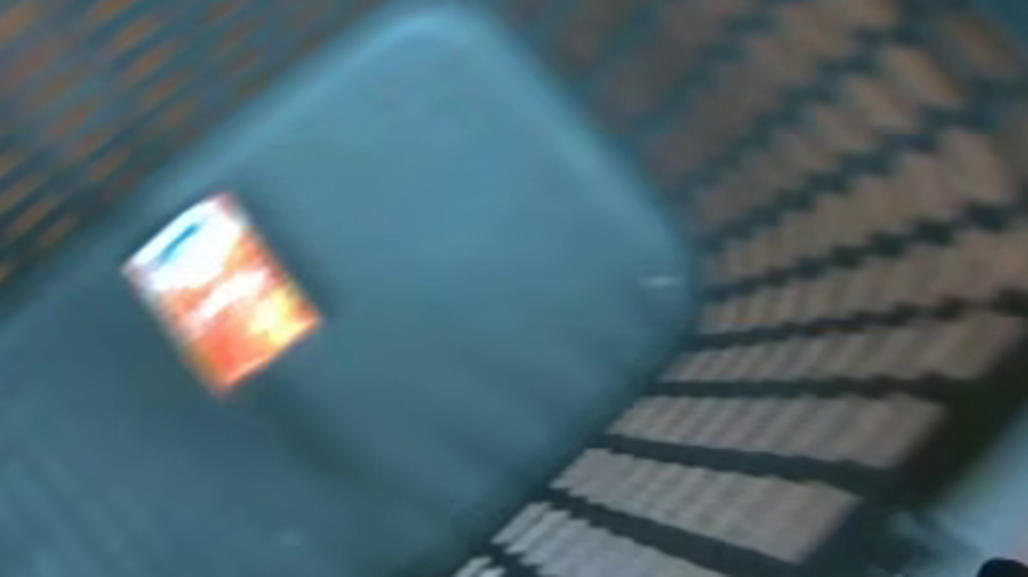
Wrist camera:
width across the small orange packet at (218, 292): 60 mm
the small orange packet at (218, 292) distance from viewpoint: 432 mm
